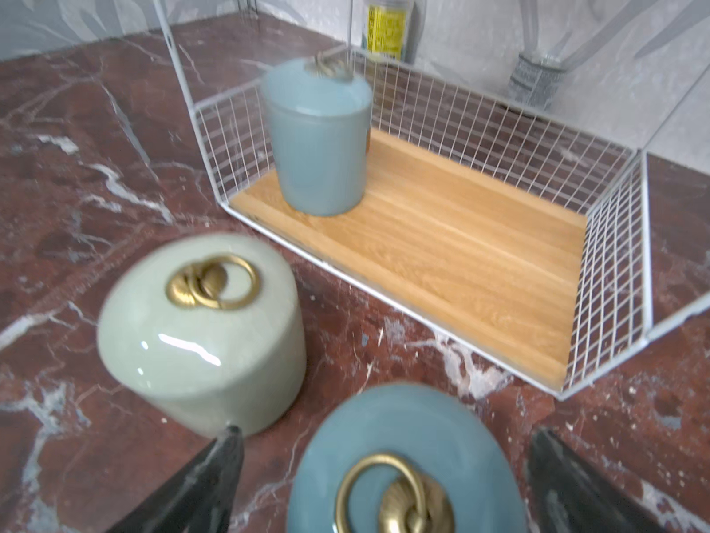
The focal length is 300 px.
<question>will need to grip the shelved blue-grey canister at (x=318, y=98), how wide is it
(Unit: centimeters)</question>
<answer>Close to 7.6 cm.</answer>
